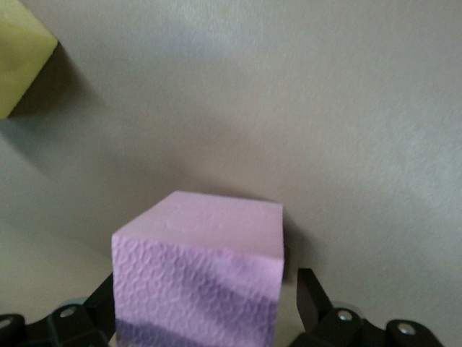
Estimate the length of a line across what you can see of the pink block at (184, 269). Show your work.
Real size ≈ 5.8 cm
Edge pixels: (113, 269), (282, 269)
Size in pixels = 282 - 113 = 169 px
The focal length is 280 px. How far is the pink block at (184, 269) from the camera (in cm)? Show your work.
Depth = focal length · real size / size in pixels = 280 · 5.8 / 169 = 9.6 cm
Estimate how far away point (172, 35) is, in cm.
13.9
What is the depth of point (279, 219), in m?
0.127
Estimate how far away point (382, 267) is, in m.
0.147
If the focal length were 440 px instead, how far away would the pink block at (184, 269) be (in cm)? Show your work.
Depth = focal length · real size / size in pixels = 440 · 5.8 / 169 = 15.1 cm
